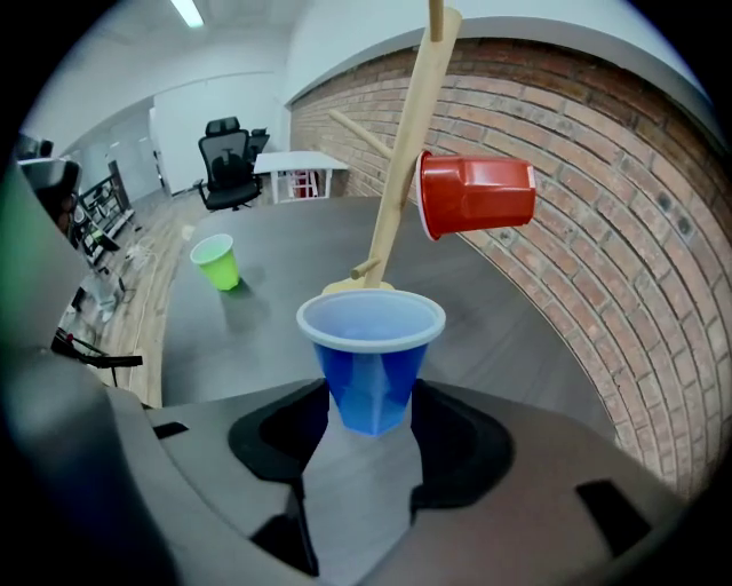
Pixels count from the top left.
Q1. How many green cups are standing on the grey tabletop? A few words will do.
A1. Just one green cup.

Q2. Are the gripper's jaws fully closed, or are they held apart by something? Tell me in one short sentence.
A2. The jaws are partly open, held apart around a blue cup.

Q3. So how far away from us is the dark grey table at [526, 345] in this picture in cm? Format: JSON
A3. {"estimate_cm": 30.0}

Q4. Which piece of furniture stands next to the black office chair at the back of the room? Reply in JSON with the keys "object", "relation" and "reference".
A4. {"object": "white table", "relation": "next to", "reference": "black office chair"}

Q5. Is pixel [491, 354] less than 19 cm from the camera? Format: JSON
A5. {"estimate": false}

